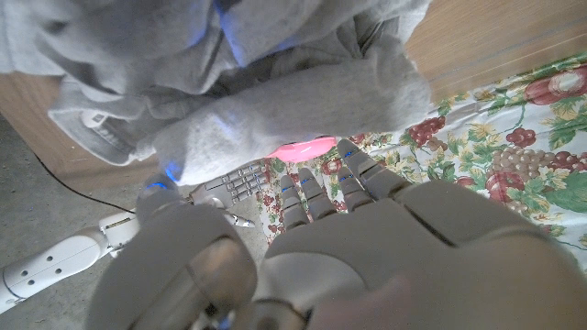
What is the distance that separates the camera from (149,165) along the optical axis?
58.7 cm

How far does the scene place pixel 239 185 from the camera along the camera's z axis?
0.68 metres

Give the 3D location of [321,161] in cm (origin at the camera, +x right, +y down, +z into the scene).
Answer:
(11.2, -5.0, 83.6)

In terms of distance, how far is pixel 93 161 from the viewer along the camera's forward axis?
1.355 ft

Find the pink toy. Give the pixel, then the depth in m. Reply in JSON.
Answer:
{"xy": [303, 149], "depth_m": 0.374}

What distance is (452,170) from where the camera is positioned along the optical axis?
1.736 feet

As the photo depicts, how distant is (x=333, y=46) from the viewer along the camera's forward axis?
0.362 feet

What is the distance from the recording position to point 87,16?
0.07 meters

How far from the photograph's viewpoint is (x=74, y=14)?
6.7 cm

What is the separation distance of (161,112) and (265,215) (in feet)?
3.78

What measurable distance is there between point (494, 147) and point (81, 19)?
683 mm

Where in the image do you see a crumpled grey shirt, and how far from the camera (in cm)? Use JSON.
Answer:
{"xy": [274, 82], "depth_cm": 11.5}

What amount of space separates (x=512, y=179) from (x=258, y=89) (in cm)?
64.2

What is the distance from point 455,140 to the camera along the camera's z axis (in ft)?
1.71

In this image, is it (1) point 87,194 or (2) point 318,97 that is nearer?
(2) point 318,97

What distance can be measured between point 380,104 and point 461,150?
1.817 feet

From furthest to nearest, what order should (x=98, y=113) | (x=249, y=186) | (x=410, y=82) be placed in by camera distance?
(x=249, y=186) > (x=98, y=113) > (x=410, y=82)

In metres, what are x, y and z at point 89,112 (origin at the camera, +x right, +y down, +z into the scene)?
(-0.153, -0.043, 0.151)

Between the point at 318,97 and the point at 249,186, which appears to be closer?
the point at 318,97
